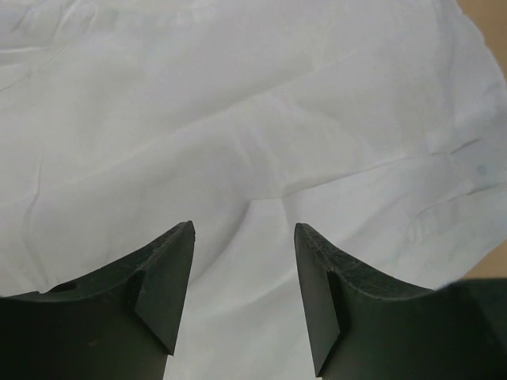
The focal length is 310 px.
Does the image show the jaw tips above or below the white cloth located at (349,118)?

In the image, the jaw tips are below the white cloth located at (349,118).

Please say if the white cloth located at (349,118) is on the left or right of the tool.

From what I can see, right.

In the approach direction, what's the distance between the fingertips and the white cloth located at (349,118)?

15.6 cm in the pointing direction.

